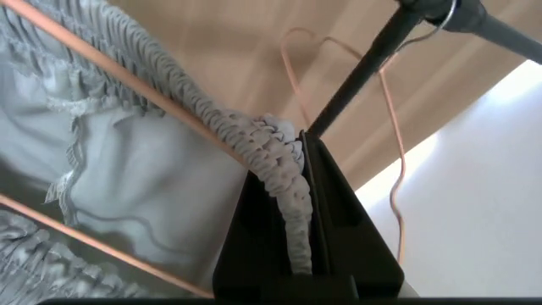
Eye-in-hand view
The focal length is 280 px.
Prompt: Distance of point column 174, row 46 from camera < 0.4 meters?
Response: no

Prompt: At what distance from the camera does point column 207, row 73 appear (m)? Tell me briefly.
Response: About 0.627 meters from the camera.

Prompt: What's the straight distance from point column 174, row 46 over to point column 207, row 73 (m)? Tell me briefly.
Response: Somewhere around 0.099 meters.

